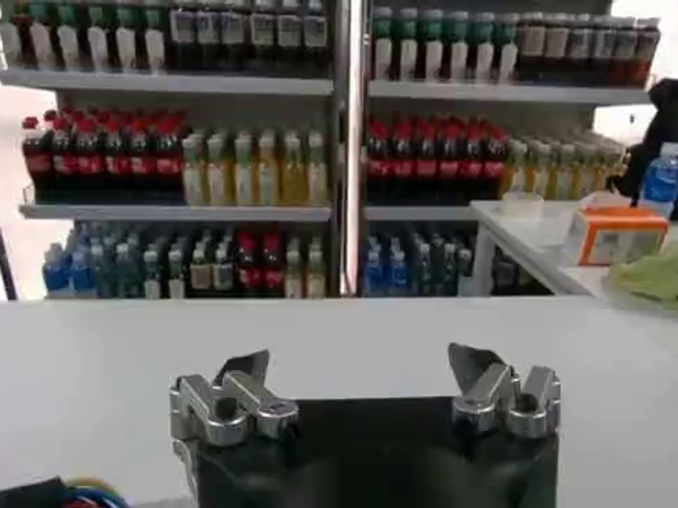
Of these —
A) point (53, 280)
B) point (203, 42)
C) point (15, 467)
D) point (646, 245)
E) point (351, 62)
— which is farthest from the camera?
point (53, 280)

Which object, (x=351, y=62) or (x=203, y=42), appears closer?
(x=351, y=62)

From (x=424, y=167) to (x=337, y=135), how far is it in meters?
0.30

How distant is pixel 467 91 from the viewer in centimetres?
130.5

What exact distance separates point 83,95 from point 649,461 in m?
1.75

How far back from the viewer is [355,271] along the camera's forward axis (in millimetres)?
1336

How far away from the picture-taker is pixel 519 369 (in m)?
0.51

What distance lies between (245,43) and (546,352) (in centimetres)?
112.5

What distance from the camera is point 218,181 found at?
4.384 ft

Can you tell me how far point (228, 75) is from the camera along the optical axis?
49.36 inches

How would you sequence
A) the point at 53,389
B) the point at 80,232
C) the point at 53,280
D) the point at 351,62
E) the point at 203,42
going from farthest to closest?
the point at 80,232 → the point at 53,280 → the point at 203,42 → the point at 351,62 → the point at 53,389

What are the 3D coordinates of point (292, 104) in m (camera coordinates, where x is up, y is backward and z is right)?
(0.523, -1.613, -0.164)

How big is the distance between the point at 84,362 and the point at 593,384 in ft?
1.82

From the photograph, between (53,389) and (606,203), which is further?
(606,203)

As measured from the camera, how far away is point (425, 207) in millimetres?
1370

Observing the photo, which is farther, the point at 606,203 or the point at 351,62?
the point at 351,62

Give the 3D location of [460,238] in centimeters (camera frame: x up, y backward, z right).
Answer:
(5.4, -156.7, 41.9)

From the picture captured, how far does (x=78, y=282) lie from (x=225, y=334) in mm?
1049

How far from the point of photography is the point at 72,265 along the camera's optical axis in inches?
54.02

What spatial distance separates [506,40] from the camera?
1.29 metres

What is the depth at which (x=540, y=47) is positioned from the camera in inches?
51.13

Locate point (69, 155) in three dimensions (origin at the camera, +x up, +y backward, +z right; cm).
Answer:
(27.5, -129.0, -75.1)

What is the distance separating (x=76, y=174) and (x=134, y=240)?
25.0 centimetres
